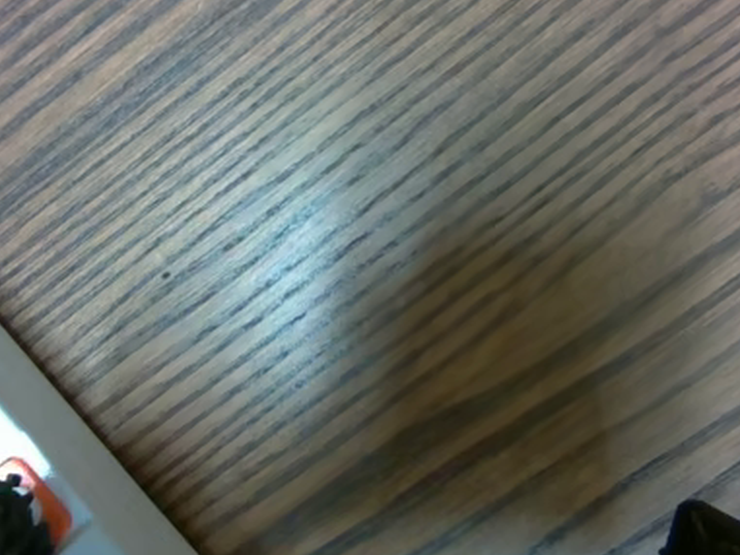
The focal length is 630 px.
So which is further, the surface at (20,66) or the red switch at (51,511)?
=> When the surface at (20,66) and the red switch at (51,511) are compared by camera distance, the farther is the surface at (20,66).
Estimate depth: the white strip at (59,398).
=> The distance from the camera to the white strip at (59,398) is 11.7 centimetres.
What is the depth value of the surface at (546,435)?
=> Looking through the camera, the surface at (546,435) is about 11.4 centimetres away.
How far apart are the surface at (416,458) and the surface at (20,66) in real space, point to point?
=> Measured in 3D, the distance from the surface at (416,458) to the surface at (20,66) is 10.7 centimetres.
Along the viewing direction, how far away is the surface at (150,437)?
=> From where the picture was taken, the surface at (150,437) is about 11.9 centimetres away.
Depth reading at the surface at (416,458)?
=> Along the camera's viewing axis, the surface at (416,458) is 11.6 centimetres out.
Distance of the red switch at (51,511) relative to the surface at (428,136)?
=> In the real scene, the surface at (428,136) and the red switch at (51,511) are separated by 9.1 centimetres, point to point.
